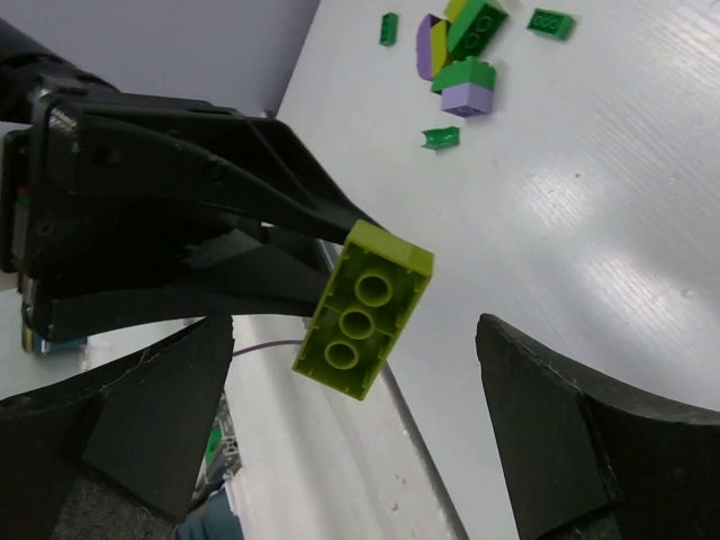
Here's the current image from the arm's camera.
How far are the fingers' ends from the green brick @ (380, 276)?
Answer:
Close to 18 millimeters.
